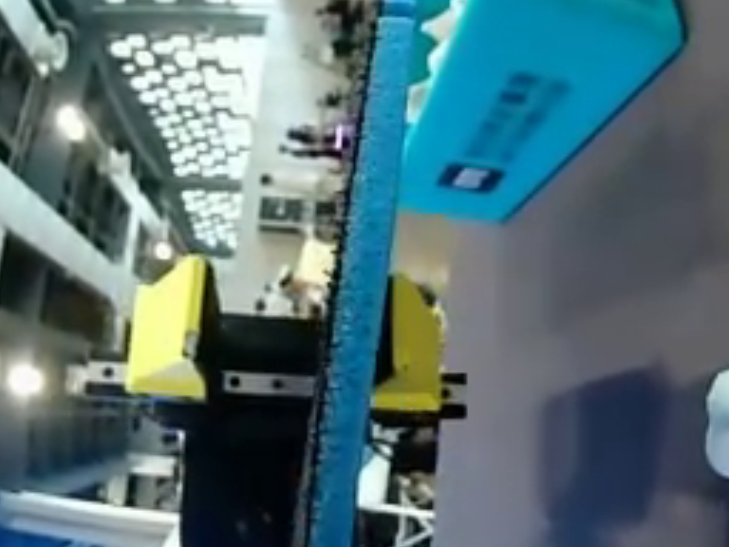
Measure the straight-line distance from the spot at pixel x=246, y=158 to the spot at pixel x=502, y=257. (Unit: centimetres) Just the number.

740.7

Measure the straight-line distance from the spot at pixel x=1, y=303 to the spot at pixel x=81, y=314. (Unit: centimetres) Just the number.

132.1

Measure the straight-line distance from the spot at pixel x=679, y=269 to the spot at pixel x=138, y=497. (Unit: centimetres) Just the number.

808.2

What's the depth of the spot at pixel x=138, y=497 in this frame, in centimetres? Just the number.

714.8

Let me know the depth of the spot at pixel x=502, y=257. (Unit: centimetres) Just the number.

65.4

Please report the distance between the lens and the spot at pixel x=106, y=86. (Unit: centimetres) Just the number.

763.9

